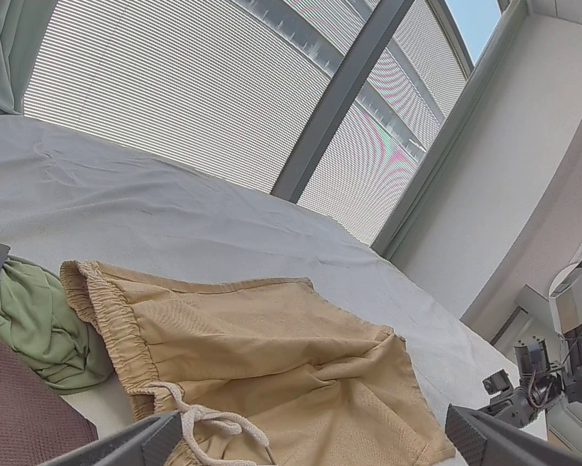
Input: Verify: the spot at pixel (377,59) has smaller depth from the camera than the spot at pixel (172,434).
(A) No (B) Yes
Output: A
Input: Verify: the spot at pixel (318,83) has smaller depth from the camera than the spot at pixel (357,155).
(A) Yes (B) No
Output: A
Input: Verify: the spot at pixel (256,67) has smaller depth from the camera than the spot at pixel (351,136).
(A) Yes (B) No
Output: A
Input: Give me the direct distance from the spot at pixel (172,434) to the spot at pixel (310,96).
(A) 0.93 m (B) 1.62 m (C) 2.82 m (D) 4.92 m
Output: B
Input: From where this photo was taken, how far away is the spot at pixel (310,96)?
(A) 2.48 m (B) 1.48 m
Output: B
